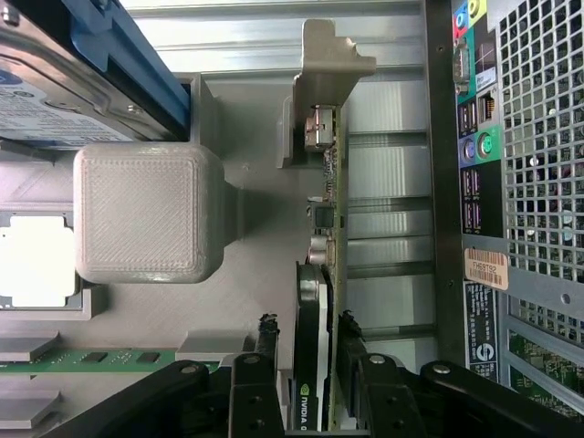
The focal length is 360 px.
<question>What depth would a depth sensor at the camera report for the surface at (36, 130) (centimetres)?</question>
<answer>about 15.3 centimetres</answer>
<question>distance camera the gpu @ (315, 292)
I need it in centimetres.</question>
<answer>about 14.2 centimetres</answer>
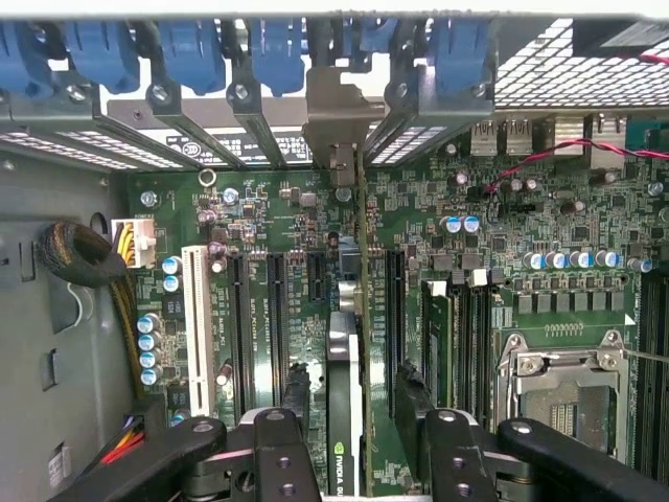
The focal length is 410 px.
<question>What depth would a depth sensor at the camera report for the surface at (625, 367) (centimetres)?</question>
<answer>about 22.8 centimetres</answer>
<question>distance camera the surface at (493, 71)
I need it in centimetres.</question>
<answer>about 10.6 centimetres</answer>
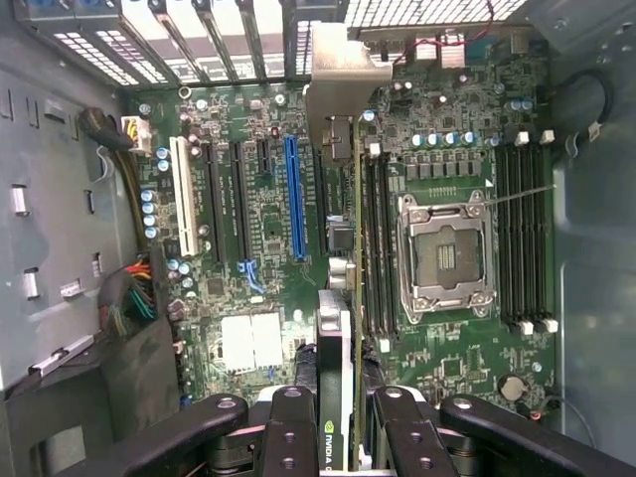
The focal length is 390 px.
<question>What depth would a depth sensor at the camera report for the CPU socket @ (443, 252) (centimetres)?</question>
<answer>about 30.9 centimetres</answer>
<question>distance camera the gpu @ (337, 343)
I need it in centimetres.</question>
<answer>about 13.0 centimetres</answer>
